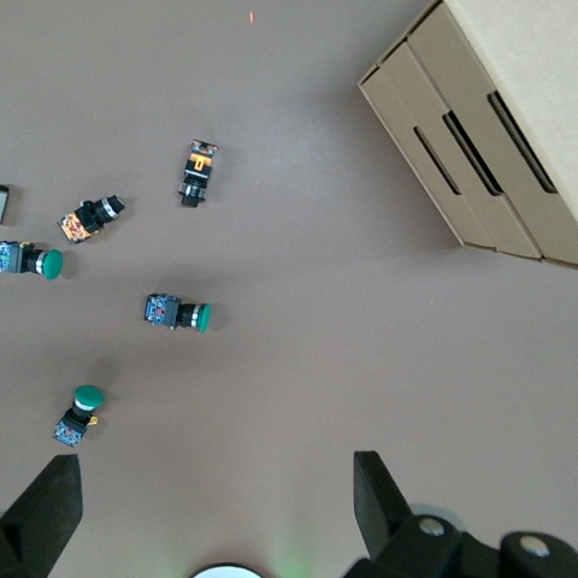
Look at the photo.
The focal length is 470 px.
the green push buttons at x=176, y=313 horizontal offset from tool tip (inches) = left: 3.0
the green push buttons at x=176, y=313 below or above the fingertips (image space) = above
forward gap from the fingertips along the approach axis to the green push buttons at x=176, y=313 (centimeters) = 41.9
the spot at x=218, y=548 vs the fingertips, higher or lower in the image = lower
